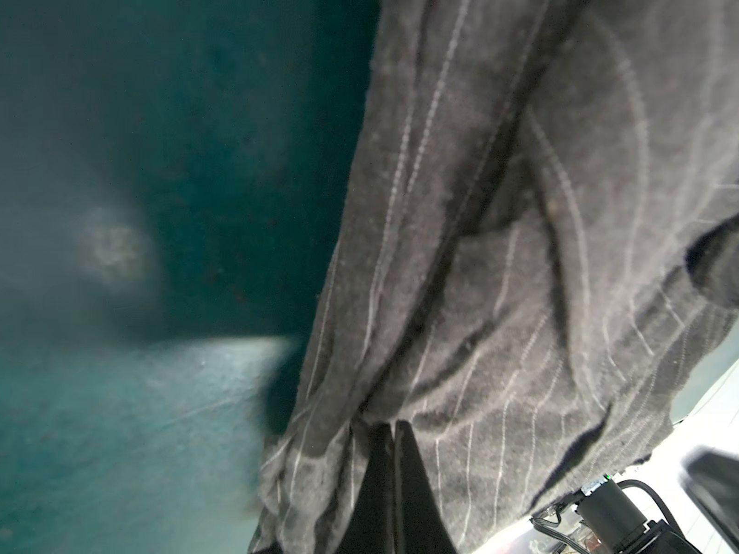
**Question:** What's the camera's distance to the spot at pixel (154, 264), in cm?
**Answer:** 7.4 centimetres.

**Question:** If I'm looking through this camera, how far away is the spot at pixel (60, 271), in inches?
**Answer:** 2.7 inches.

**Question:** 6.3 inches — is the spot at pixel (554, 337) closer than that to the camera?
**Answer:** Yes.

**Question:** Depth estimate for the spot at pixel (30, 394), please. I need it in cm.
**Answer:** 8.0 centimetres.

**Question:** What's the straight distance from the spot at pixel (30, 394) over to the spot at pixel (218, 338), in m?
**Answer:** 0.040 metres.

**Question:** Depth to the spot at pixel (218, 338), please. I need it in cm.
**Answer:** 9.0 centimetres.

